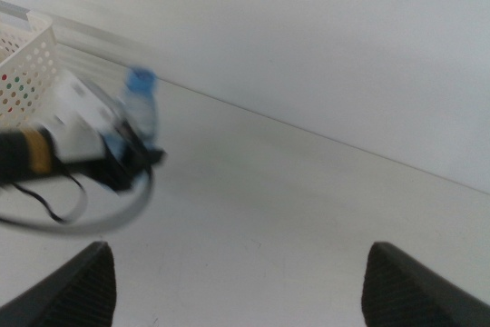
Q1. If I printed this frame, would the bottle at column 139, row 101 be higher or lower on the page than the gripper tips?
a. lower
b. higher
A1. b

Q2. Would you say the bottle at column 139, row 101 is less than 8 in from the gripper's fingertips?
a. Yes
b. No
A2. b

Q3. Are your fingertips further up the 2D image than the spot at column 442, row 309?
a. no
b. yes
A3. b

